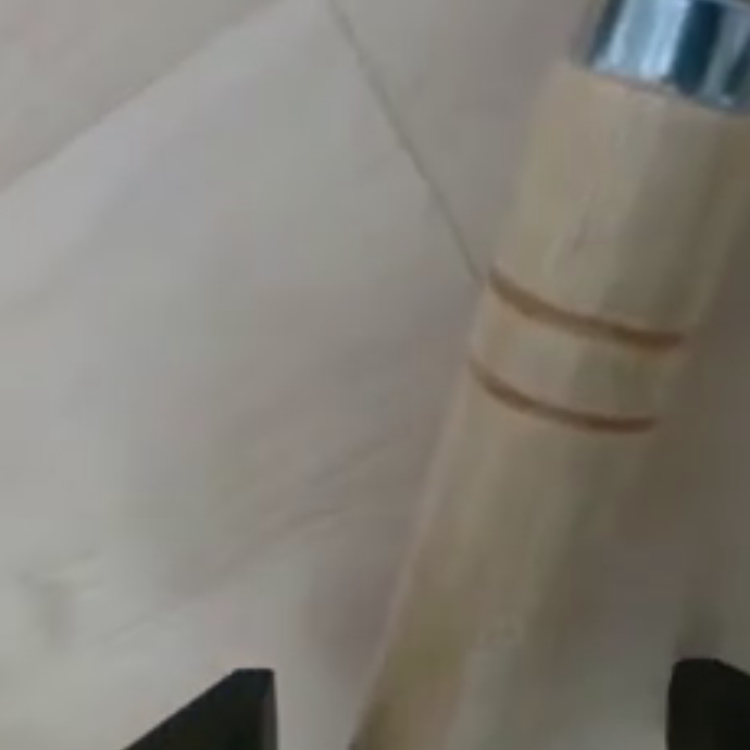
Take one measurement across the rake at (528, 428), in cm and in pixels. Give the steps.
Actual size ≈ 1.6 cm
Endpoints: (452, 406), (639, 462)
Apparent size = √((639 − 452)² + (462 − 406)²) = 195 px
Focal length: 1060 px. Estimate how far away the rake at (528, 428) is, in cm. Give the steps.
Depth = focal length × actual size / apparent size = 1060 × 1.6 / 195 = 8.7 cm
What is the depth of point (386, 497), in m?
0.10
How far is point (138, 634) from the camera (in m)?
0.12
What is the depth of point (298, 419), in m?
0.10
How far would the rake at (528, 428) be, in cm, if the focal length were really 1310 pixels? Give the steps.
Depth = focal length × actual size / apparent size = 1310 × 1.6 / 195 = 10.7 cm
